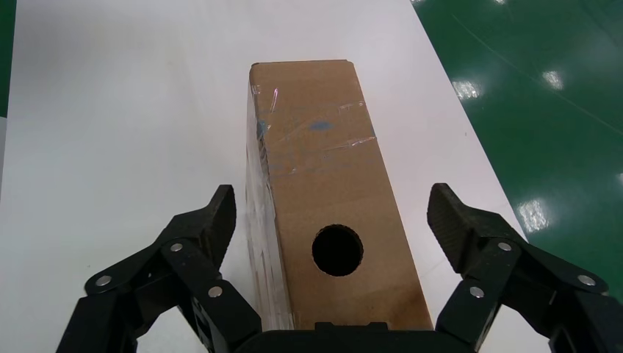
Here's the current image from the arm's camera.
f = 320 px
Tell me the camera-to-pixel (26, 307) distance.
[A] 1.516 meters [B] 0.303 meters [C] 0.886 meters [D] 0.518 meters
[B]
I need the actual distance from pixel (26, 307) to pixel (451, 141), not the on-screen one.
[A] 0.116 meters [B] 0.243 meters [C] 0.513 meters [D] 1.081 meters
[C]
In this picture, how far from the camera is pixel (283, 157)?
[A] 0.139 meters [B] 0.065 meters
[A]
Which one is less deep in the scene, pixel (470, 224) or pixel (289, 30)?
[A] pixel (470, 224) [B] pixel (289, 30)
[A]
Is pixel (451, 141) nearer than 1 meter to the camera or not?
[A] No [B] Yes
[B]
